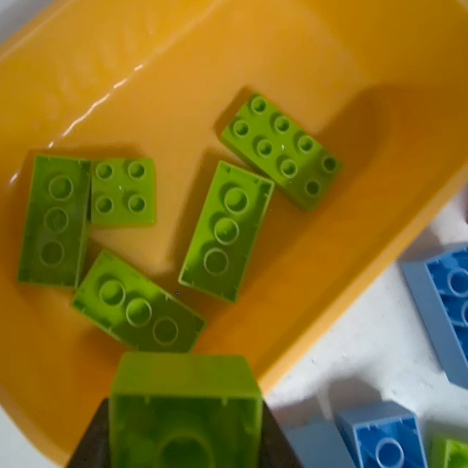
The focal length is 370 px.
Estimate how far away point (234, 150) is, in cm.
20.5
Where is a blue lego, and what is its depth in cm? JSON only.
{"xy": [465, 315], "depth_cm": 18.9}
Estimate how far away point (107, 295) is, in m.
0.19
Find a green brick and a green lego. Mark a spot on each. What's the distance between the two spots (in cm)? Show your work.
Green brick: at (184, 416), depth ~ 7.6 cm
Green lego: at (59, 198), depth ~ 19.1 cm
Offset in the image plane ~ 7.9 cm
Depth offset = 19.1 - 7.6 = 11.5 cm
Distance = sqrt(offset in the image plane**2 + depth offset**2) = sqrt(7.9**2 + 11.5**2) = 14.0 cm
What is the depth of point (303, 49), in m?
0.22
